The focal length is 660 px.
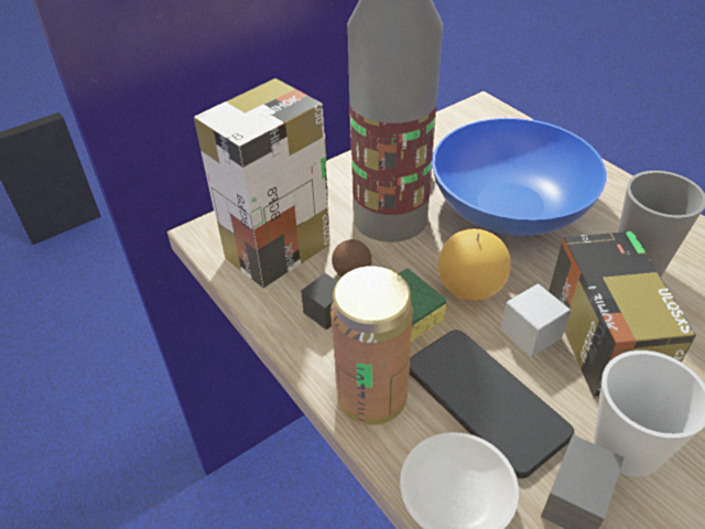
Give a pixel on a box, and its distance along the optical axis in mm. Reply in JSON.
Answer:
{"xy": [267, 179], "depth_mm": 611}

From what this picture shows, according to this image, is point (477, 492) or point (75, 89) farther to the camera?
point (75, 89)

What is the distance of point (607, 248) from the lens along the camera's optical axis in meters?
0.609

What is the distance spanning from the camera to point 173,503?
148.9 centimetres

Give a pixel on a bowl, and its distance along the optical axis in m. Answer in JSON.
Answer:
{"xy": [518, 175], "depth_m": 0.811}

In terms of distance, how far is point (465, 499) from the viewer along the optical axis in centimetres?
51.8

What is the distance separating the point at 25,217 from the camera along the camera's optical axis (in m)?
2.049

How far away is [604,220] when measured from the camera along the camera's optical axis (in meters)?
0.757

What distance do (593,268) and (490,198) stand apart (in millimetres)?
216

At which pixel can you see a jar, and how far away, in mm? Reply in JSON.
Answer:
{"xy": [371, 344], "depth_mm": 489}

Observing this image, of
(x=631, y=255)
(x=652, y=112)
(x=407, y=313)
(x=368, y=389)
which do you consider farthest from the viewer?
(x=652, y=112)

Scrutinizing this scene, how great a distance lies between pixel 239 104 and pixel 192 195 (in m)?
0.460

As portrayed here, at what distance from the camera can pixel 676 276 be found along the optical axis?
0.692m

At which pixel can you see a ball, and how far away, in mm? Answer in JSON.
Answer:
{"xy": [350, 257], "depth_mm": 669}

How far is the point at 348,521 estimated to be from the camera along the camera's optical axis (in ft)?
4.755

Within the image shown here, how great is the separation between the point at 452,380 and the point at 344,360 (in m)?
0.126

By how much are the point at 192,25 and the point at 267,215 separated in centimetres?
39.4

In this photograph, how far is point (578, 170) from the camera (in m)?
0.773

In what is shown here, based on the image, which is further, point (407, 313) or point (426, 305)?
point (426, 305)

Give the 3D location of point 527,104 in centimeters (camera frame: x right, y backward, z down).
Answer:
(70.7, -266.5, -64.9)

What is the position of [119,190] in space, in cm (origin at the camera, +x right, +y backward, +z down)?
(-34.0, -96.2, -10.9)
